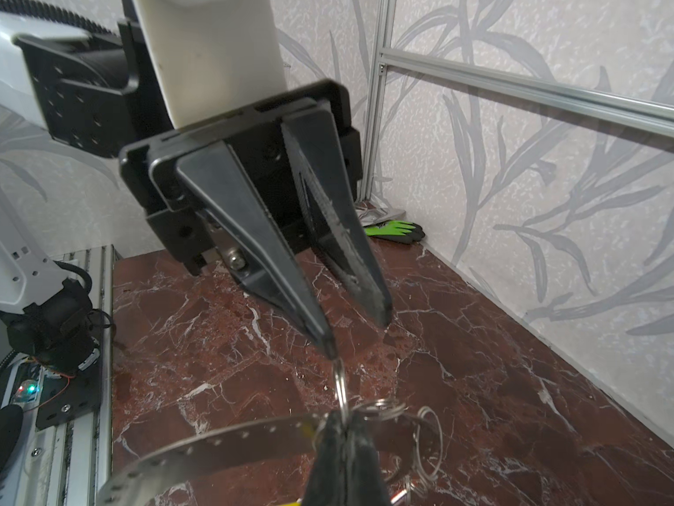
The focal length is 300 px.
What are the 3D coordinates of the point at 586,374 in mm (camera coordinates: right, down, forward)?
(458, 209, 537)

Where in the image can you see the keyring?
[223,444]

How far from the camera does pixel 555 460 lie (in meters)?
0.416

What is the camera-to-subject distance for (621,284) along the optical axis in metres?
0.482

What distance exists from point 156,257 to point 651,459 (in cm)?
95.9

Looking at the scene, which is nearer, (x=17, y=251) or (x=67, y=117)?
(x=67, y=117)

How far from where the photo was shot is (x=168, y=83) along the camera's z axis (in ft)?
0.411

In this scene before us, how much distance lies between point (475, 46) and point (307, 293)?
2.323ft

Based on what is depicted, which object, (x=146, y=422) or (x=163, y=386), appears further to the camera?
(x=163, y=386)

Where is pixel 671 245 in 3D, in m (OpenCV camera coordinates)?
(0.484, -0.010, 0.422)

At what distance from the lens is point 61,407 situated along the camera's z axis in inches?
16.76

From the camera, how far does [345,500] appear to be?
6.4 cm

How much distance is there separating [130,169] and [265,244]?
6.5 centimetres

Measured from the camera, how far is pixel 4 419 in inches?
15.41

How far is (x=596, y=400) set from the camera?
19.17 inches

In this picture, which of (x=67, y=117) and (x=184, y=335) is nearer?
(x=67, y=117)

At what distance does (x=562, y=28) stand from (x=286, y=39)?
0.543 m

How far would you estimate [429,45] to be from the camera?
68.4 cm
